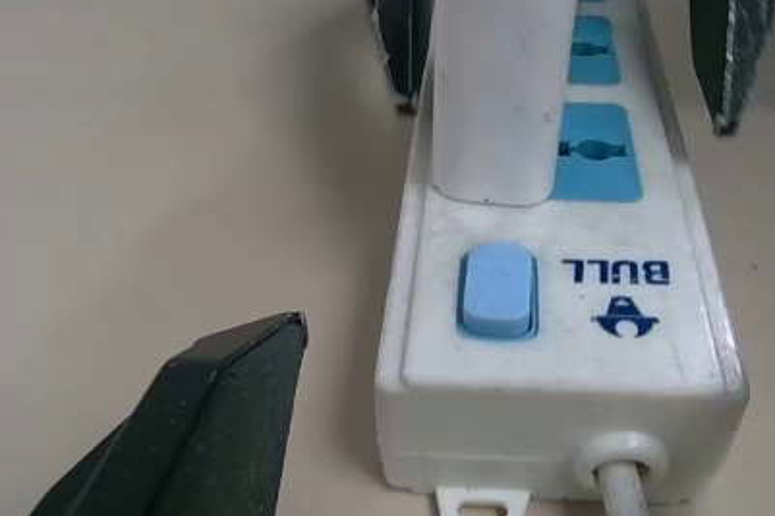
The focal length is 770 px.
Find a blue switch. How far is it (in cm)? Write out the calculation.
Position in the image: (499, 290)
Edges: (460, 291), (536, 291)
Span in the image = 536 - 460 = 76 px
Actual span ~ 1.2 cm
Distance = focal length * actual span / span in the image = 770 * 1.2 / 76 = 12.2 cm
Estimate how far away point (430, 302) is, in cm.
12.1
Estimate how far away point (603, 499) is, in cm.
12.0
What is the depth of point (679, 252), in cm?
13.1
